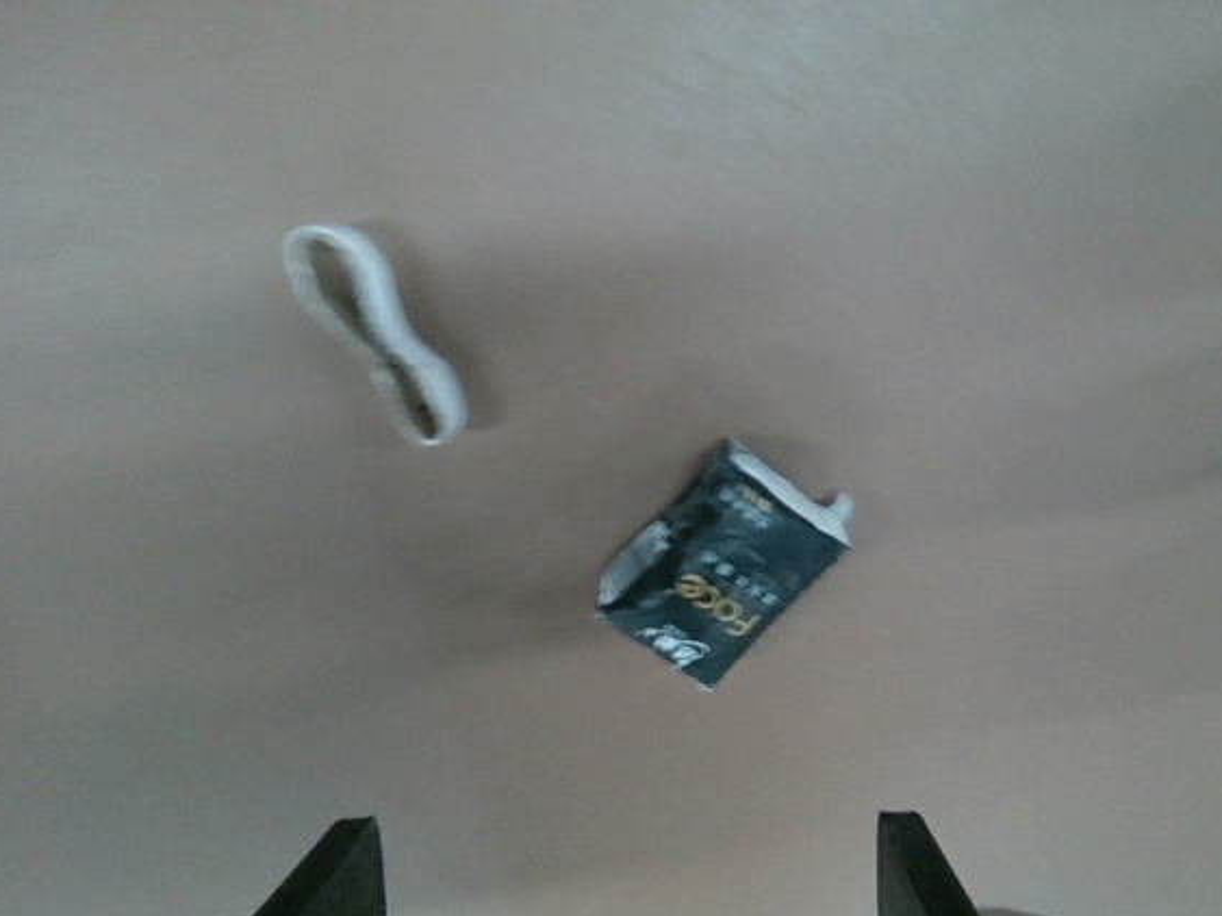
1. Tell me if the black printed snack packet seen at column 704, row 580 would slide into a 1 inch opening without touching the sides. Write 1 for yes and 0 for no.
0
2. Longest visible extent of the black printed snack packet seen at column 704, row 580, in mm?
76
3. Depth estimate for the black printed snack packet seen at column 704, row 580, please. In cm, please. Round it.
29
